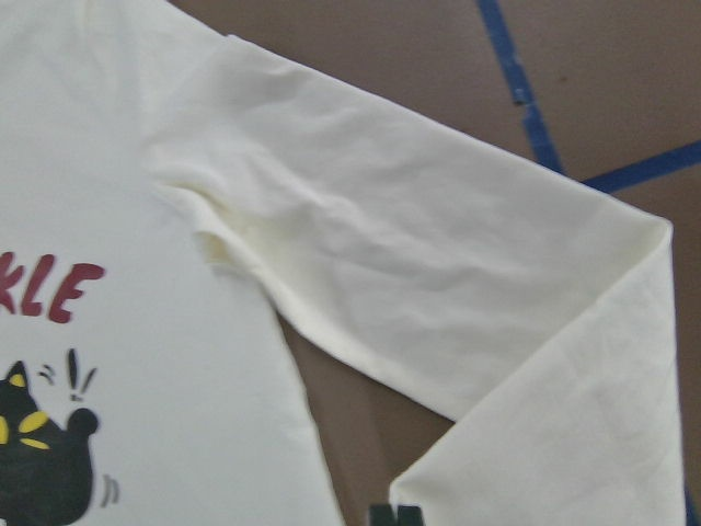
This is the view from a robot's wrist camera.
Query: Which lies at the greater depth: the surface at (576, 192) or the surface at (230, 156)?
Result: surface at (230, 156)
Query: Which is the more faraway one, the surface at (11, 295) or the surface at (643, 297)?
Result: surface at (11, 295)
Query: depth of the surface at (215, 335)
[centimetres]
Result: 30.4
Query: When you look at this photo, can you tell me which of the two, the surface at (81, 288) or the surface at (670, 31), is positioned farther away from the camera that took it?
Result: surface at (81, 288)
Query: I'd like to know the distance between the surface at (670, 31) and the surface at (215, 335). [centimetres]
Result: 29.0
Query: Checking: how far is the surface at (576, 192) from the surface at (230, 156)? [centimetres]
Result: 20.1
